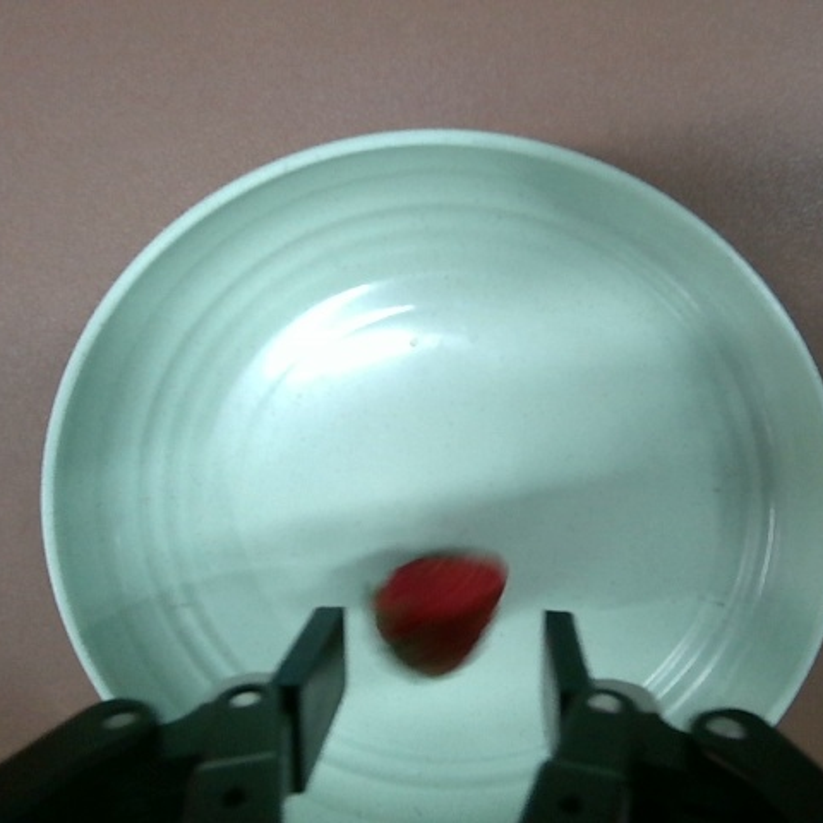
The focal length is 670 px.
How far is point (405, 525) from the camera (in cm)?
18.5
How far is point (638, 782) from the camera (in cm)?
10.3
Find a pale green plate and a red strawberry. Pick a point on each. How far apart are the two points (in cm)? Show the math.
Pale green plate: at (170, 343), depth: about 16.4 cm
Red strawberry: at (439, 609), depth: about 17.6 cm
Offset across the image: about 9.6 cm
Depth offset = 17.6 - 16.4 = 1.2 cm
Straight-line distance = sqrt(offset across the image^2 + depth offset^2) = sqrt(9.6^2 + 1.2^2) = 9.7 cm
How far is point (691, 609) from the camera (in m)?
0.185
